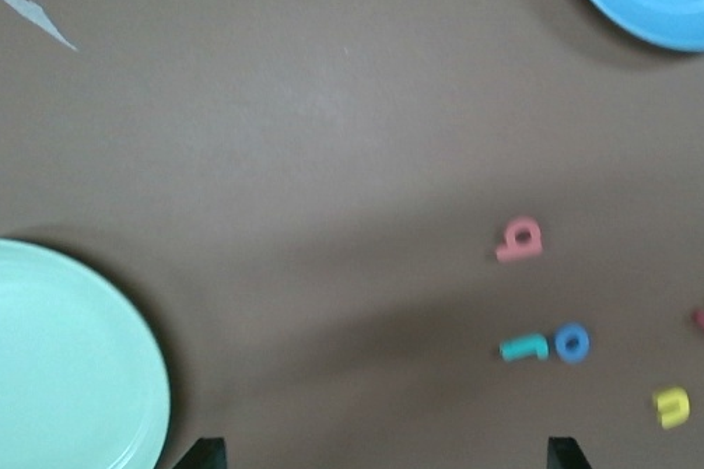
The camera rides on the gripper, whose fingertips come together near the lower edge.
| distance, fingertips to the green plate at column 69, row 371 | 28.1 centimetres |
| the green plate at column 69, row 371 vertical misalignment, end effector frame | 3.5 centimetres down |
